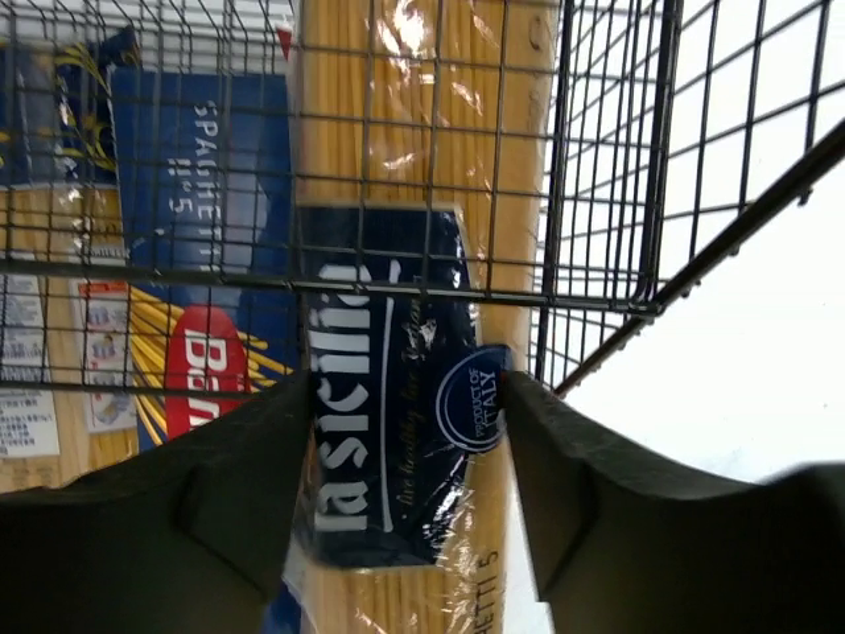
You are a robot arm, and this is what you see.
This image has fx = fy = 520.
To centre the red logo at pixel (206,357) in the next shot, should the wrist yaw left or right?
left

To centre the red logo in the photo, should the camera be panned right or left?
left

